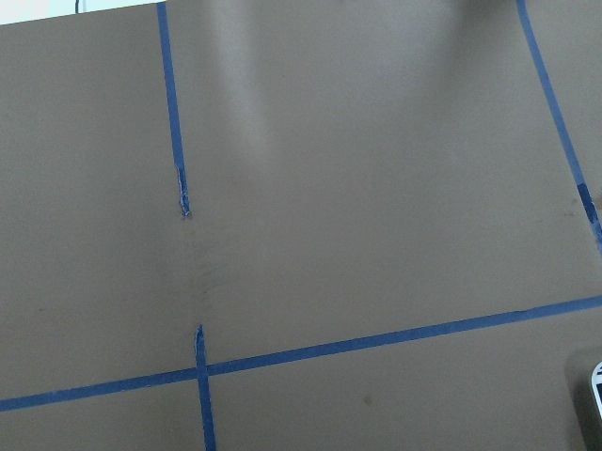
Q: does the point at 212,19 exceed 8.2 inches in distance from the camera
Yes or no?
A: Yes.
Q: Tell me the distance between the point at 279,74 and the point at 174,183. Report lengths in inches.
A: 6.4 inches.
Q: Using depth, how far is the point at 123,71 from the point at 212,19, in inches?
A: 4.5 inches.
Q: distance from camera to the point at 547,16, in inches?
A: 19.2 inches.
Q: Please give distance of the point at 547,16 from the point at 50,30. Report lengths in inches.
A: 21.9 inches.
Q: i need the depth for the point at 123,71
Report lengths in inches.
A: 18.6 inches.
